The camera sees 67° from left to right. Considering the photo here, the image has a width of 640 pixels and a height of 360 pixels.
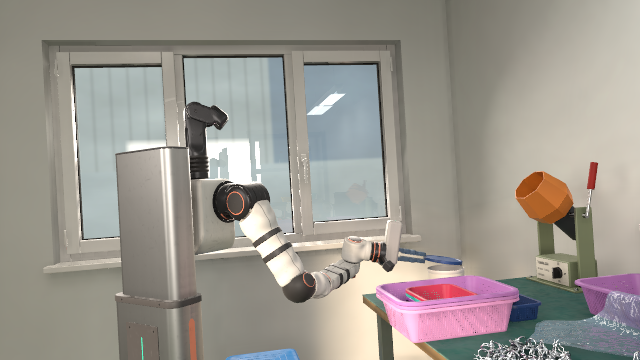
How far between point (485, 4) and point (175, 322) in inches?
78.73

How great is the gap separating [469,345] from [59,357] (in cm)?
201.8

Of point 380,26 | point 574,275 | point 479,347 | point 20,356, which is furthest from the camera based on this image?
point 380,26

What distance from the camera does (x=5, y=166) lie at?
2.244 meters

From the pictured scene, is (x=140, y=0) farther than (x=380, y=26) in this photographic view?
No

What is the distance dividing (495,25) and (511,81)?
0.297 m

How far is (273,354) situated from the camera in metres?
1.981

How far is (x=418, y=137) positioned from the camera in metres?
2.645

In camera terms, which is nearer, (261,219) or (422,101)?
(261,219)

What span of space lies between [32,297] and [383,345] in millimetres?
1691

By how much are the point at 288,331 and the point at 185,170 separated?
1525 millimetres

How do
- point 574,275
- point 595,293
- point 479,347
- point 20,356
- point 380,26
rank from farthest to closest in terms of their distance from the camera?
point 380,26
point 20,356
point 574,275
point 595,293
point 479,347

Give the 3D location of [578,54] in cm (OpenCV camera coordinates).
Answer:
(92.6, -45.0, 172.5)

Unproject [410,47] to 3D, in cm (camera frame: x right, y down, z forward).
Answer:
(49.8, -72.9, 264.8)

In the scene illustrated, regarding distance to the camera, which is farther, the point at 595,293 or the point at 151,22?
the point at 151,22

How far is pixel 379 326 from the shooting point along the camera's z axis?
1604mm

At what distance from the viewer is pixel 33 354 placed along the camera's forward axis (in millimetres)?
2249

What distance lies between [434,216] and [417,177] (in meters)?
0.236

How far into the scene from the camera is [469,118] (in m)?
2.507

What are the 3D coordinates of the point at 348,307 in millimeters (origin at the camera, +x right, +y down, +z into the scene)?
(151, 675, 2547)

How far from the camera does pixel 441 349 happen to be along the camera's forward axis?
3.515ft

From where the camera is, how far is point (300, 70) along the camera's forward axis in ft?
8.496

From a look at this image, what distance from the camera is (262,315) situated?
2.458 metres
